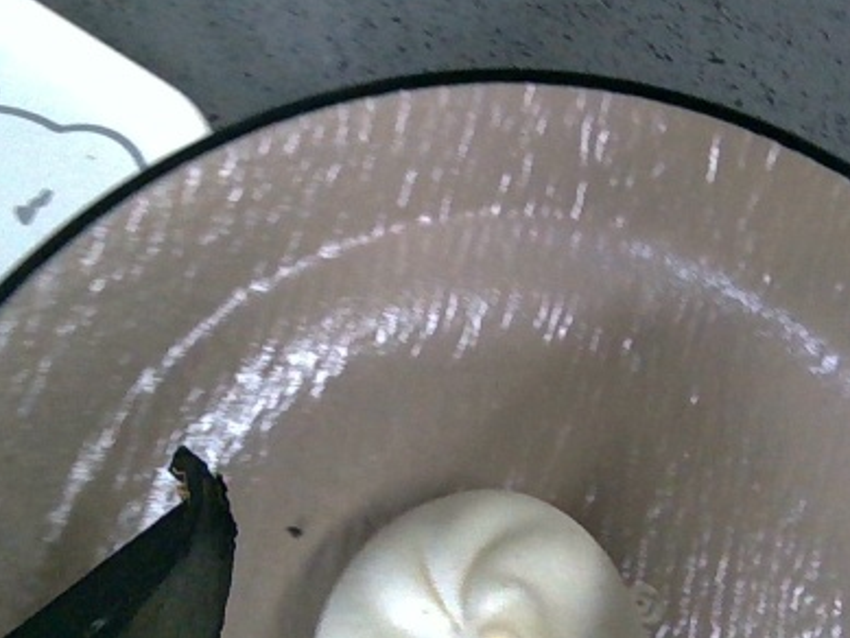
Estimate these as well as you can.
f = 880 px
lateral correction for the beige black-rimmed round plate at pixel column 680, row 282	right
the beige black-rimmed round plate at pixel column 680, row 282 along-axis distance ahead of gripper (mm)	82
